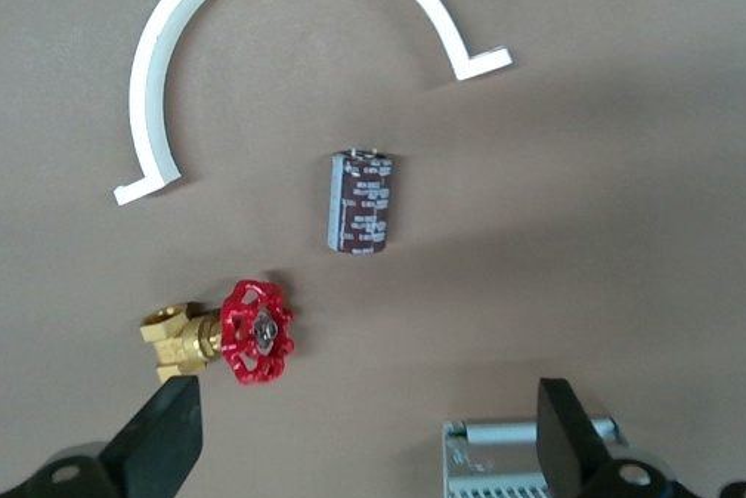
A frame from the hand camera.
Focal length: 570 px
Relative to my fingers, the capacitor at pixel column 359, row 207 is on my left.
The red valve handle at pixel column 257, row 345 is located 12.9 cm from the end effector's fingertips.
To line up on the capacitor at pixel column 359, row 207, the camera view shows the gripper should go up.
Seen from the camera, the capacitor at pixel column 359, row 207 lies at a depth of 26.8 cm.
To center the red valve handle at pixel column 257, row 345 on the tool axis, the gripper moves 6.1 cm left and 2.1 cm down.
